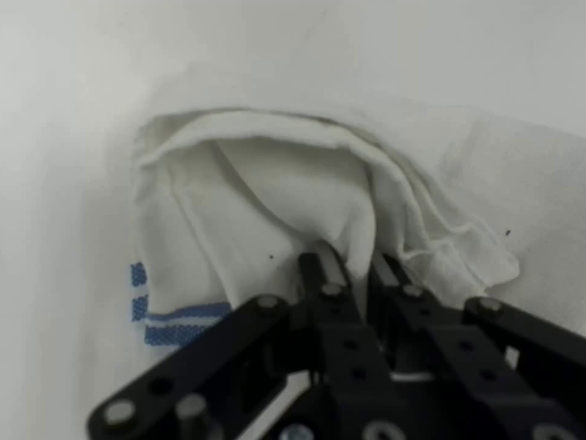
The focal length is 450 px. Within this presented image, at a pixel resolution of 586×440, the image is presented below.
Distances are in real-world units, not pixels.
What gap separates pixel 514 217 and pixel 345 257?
6.6 centimetres

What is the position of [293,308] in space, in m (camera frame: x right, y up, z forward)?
(0.000, -0.025, 0.126)

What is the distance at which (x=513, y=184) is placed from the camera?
6.78 inches

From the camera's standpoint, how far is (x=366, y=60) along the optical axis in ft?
0.582

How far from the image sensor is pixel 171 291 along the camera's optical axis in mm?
175

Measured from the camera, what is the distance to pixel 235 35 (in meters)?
0.176

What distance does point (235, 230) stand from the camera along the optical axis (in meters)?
0.171

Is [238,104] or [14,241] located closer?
[238,104]

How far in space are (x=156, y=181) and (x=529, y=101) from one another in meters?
0.145

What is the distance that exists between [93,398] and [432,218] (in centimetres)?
16.2

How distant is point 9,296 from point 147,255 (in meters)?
0.071

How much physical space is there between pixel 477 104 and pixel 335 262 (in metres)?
0.086

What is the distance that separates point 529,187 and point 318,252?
0.082 m

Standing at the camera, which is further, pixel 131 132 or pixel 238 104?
pixel 131 132

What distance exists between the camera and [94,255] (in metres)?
0.185

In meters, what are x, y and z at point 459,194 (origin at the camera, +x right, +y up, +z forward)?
(0.062, 0.009, 0.172)

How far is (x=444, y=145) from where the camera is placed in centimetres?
17.1

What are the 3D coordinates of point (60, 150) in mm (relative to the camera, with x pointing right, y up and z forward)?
(-97, 29, 180)

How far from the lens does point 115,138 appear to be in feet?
0.590

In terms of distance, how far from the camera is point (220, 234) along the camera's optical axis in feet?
0.559
